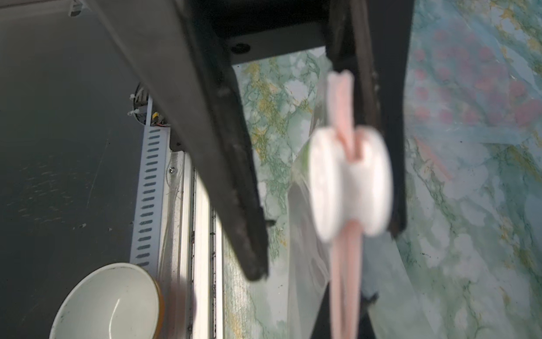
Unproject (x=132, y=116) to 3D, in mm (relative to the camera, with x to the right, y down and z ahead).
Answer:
(-233, -91, 564)

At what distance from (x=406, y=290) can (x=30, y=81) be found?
73.0 centimetres

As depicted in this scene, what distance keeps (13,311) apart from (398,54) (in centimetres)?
59.2

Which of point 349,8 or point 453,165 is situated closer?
point 349,8

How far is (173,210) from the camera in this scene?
1.599 feet

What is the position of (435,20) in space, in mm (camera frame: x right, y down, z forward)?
(327, -278, 509)

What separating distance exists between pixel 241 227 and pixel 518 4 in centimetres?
73.9

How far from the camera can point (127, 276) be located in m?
0.441

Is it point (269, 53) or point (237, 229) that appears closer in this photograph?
point (237, 229)

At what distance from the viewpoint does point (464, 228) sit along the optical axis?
39.2 centimetres

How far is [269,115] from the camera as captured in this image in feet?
1.663

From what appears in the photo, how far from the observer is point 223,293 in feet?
1.425

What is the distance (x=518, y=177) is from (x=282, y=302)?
390 millimetres

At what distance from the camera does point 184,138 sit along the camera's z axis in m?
0.071

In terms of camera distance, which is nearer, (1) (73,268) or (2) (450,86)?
(2) (450,86)

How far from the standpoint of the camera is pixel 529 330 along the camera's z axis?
34.2 centimetres

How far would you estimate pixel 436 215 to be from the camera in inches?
15.91
